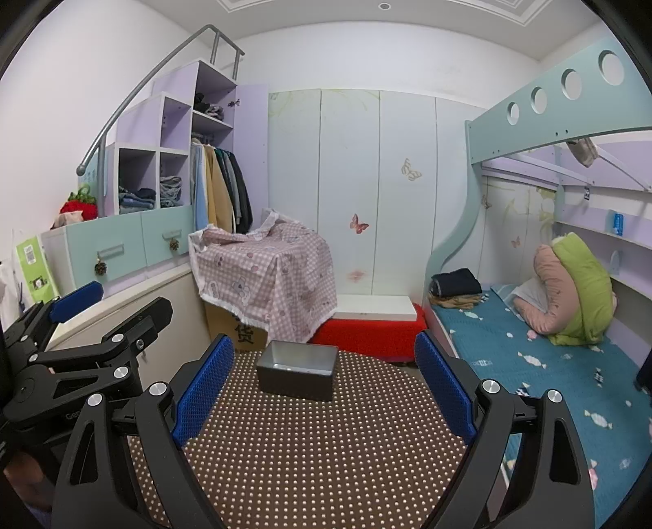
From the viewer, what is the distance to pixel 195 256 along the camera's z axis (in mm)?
1087

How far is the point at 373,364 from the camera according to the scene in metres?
0.53

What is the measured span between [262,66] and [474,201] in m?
1.87

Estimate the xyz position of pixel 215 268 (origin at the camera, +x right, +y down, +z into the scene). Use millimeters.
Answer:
(-483, -16, 1079)

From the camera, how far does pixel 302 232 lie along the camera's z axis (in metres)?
1.50

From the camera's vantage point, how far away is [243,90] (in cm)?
141.5

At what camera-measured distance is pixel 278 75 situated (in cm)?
143.9

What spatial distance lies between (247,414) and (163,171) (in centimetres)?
133.4

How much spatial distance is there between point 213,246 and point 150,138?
0.64 meters

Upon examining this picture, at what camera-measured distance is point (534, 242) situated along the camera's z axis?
1445 millimetres

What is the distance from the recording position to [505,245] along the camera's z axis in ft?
4.96

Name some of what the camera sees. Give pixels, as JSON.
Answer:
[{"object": "bed", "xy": [542, 366]}]

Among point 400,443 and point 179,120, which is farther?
point 179,120

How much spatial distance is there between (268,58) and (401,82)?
40.47 inches

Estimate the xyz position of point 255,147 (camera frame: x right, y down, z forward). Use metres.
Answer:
(-0.454, -0.863, 1.550)

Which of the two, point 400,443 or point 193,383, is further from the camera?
point 400,443

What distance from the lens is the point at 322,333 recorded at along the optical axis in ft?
4.98

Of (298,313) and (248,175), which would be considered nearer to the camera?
(298,313)
